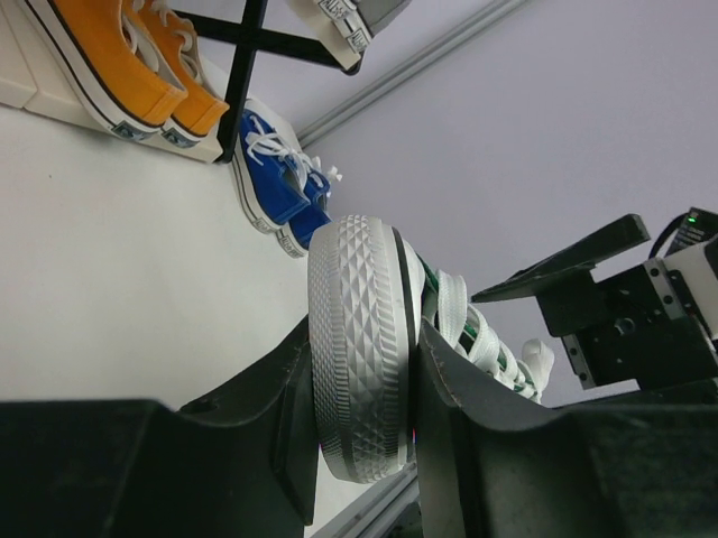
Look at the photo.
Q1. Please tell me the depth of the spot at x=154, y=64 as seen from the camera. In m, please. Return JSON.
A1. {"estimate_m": 0.396}

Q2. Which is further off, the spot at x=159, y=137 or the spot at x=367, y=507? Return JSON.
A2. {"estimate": "spot at x=367, y=507"}

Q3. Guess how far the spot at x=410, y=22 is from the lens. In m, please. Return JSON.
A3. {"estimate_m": 0.832}

